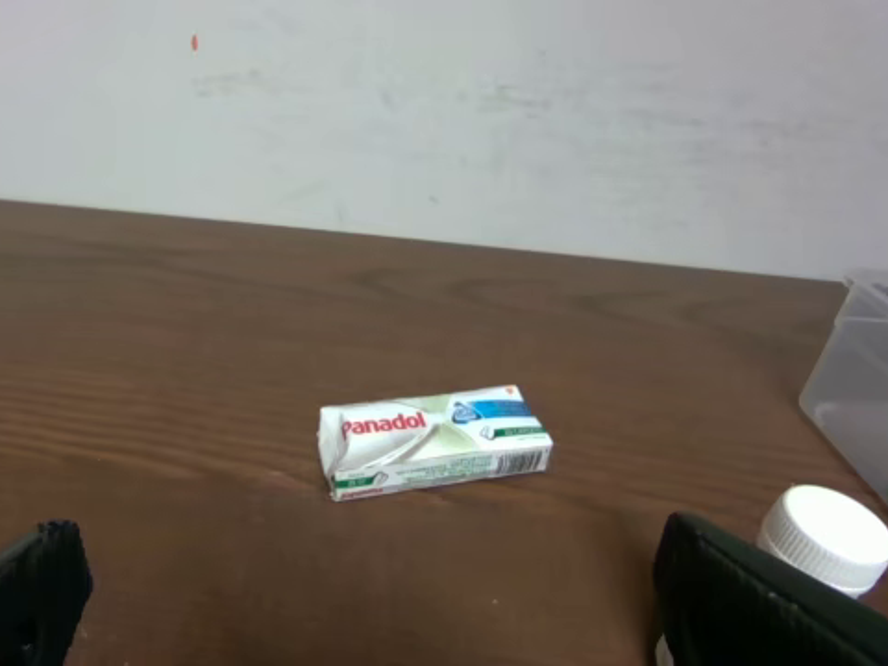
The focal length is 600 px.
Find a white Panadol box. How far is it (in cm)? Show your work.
Location: (437, 441)
Edges: (320, 455), (539, 423)
Size in the image = sqrt((539 - 320)^2 + (455 - 423)^2) = 221 px
Physical size ≈ 12.2 cm
Depth = focal length * physical size / size in the image = 600 * 12.2 / 221 = 33.1 cm
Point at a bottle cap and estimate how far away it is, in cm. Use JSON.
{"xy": [824, 533], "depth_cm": 17.5}
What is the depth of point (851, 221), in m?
0.557
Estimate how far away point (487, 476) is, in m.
0.331
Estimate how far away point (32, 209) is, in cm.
61.5
